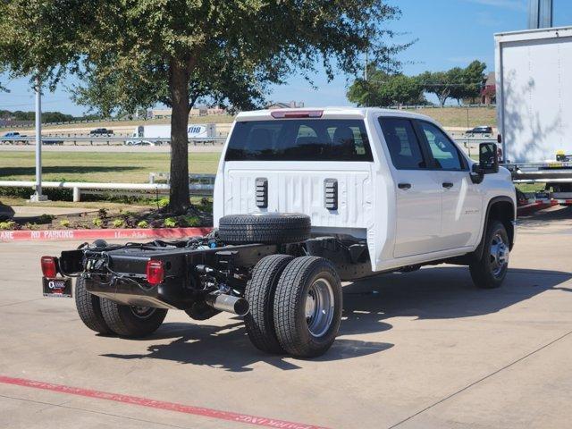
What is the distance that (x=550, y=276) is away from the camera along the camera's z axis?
1177 centimetres

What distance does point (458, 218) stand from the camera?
9883 mm

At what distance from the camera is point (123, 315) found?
8.06m

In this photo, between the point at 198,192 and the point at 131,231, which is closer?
the point at 131,231

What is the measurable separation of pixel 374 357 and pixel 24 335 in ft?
11.0

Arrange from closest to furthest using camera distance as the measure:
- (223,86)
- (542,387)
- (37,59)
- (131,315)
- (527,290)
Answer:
1. (542,387)
2. (131,315)
3. (527,290)
4. (37,59)
5. (223,86)

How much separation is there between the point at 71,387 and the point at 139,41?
9.69 metres

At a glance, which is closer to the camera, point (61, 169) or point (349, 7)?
point (349, 7)

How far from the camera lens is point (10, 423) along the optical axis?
585 centimetres

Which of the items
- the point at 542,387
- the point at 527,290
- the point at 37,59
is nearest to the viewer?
the point at 542,387

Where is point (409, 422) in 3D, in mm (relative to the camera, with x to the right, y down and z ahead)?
(791, 1328, 5789)

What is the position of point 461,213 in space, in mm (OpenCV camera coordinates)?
(1929, -15, 9953)

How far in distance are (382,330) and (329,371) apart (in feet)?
5.23

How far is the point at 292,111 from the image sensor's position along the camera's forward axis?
29.8 feet

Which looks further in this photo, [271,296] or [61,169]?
[61,169]

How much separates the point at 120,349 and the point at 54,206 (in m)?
14.9

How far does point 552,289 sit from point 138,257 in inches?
225

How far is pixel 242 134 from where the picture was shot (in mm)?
9453

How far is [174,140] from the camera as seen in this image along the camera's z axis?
18.7 m

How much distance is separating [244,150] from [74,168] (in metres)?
35.8

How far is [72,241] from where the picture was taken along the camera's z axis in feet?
54.6

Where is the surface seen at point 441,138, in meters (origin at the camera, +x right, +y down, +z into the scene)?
(1.70, -0.83, 9.95)

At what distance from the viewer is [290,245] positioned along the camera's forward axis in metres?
8.16
